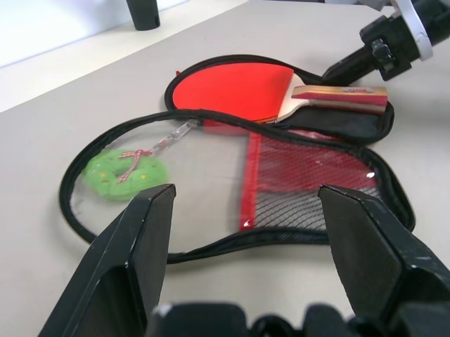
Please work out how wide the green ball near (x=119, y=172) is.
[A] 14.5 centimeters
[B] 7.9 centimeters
B
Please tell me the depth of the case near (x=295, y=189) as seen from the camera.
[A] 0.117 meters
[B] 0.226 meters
B
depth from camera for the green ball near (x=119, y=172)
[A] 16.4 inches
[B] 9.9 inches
B
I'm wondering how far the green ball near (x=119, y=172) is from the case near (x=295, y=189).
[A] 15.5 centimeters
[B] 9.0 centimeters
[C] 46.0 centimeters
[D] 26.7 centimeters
A
